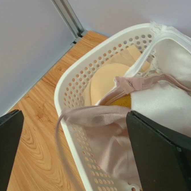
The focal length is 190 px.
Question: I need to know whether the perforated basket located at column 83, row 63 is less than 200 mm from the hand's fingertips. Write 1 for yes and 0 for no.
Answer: 0

